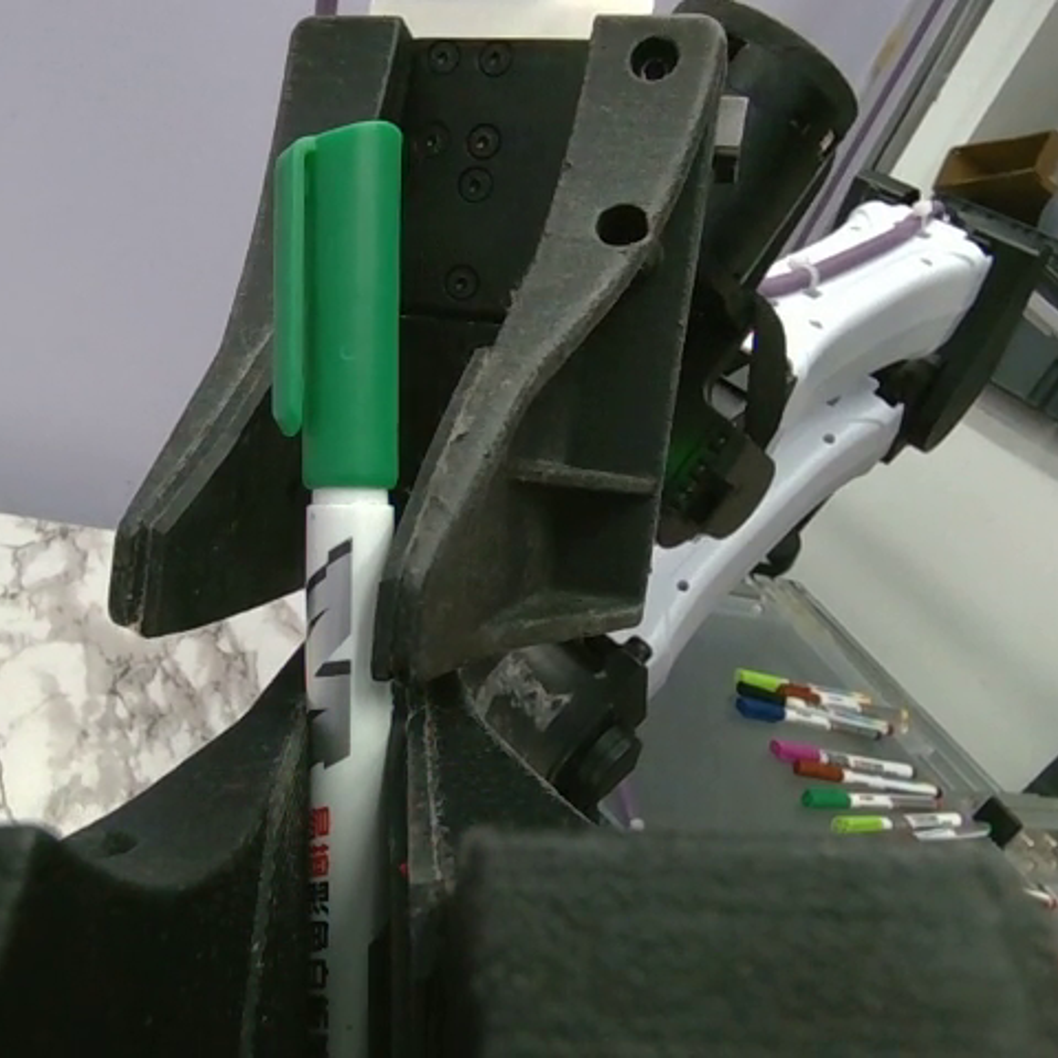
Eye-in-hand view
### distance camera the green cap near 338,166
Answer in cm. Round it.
10 cm.

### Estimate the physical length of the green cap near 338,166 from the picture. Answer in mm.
40 mm.

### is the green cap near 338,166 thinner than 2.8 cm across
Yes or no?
Yes.

